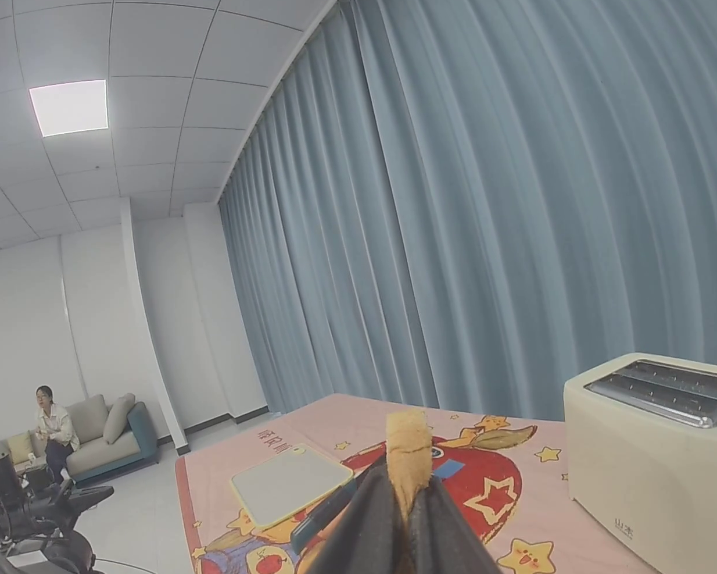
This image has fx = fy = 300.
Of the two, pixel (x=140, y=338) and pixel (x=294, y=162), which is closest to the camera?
pixel (x=294, y=162)
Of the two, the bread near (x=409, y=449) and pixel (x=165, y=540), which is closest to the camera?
bread near (x=409, y=449)
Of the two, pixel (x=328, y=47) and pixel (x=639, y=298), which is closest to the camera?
pixel (x=639, y=298)
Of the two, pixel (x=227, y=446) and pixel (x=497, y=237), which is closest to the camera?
pixel (x=227, y=446)
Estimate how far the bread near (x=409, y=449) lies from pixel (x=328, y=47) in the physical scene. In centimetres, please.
215.5
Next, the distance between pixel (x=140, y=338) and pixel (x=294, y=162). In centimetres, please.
249.2
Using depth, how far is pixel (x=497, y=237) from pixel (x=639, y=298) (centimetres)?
49.8
